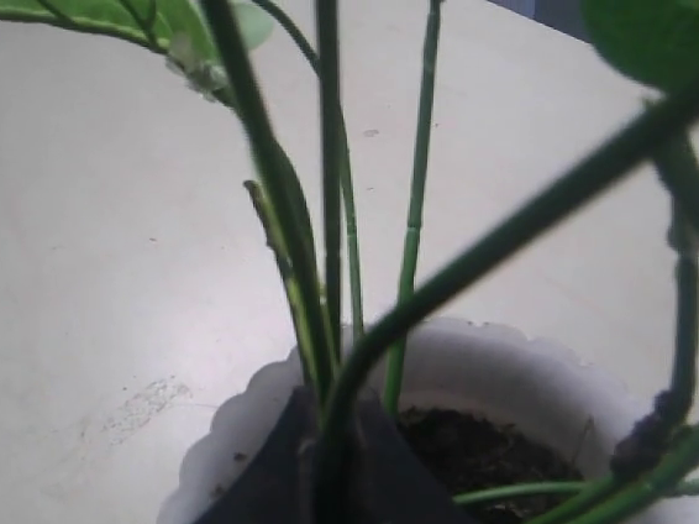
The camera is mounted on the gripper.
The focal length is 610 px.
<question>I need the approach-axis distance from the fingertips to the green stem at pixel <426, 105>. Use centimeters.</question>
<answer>26.0</answer>
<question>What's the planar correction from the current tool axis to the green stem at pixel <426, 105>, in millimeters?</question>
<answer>right 56, then up 37</answer>
